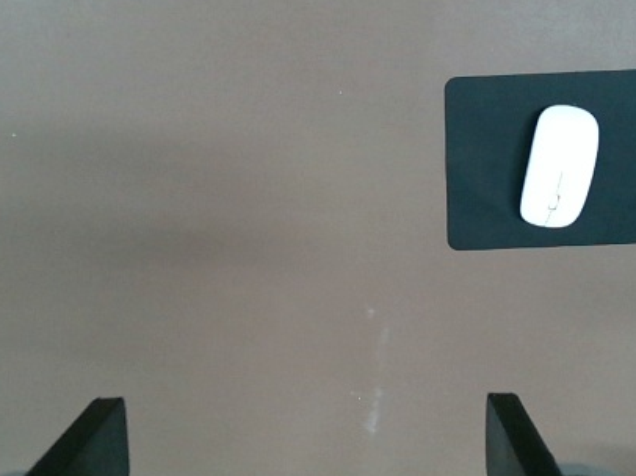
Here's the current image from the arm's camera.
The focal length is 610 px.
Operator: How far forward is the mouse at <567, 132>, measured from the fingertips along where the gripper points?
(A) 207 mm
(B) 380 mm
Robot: B
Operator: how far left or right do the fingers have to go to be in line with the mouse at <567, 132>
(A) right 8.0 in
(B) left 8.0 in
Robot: A
